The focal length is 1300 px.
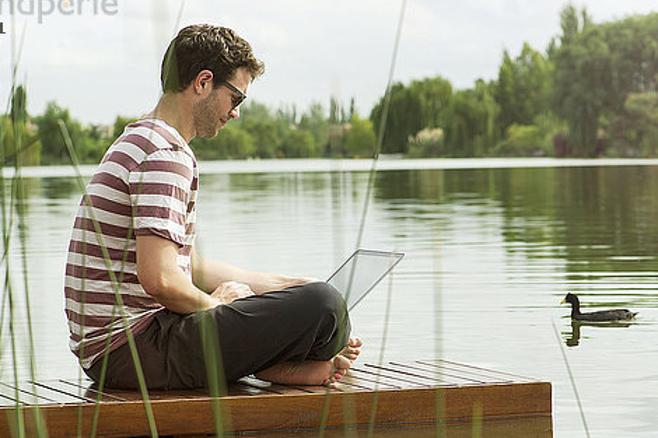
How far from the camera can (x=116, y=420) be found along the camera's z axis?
4475mm

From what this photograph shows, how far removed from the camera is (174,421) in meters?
4.49

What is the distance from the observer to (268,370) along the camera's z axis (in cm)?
478

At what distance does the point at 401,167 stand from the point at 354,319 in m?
57.5

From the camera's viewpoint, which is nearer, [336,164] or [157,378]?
[336,164]

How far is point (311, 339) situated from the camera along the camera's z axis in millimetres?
4580

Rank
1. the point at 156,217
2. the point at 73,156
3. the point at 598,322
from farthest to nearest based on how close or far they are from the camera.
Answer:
the point at 598,322 > the point at 156,217 > the point at 73,156

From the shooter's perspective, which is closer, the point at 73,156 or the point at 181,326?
the point at 73,156

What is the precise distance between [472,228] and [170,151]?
12205 mm

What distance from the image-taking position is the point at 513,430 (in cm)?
467

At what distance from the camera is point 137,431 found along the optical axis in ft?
14.8

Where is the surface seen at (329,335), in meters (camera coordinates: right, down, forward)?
(0.00, 0.41, 4.61)

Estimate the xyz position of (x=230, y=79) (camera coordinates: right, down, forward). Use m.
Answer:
(-0.34, -0.48, 4.52)

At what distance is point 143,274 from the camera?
426 cm

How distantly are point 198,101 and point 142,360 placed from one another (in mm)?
925

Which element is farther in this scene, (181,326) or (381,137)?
(181,326)

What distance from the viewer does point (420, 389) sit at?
4740 mm

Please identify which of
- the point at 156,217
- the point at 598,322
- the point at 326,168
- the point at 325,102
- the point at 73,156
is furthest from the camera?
the point at 326,168

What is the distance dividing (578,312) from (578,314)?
1 cm

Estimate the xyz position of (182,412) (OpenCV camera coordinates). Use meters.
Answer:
(-0.51, 0.67, 4.49)

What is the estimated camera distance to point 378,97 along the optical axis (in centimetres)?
203

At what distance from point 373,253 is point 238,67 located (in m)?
1.15

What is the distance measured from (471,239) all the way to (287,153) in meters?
11.0
